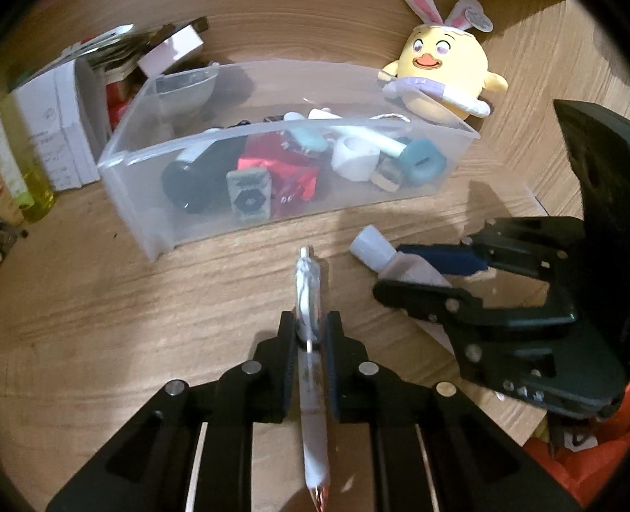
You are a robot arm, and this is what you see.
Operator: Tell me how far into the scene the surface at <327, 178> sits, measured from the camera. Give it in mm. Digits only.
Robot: 151
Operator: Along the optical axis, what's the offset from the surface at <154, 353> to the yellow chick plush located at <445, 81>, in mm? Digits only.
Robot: 144
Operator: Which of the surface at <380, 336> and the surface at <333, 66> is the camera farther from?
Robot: surface at <333, 66>
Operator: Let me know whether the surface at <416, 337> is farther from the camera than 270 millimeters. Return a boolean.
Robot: False
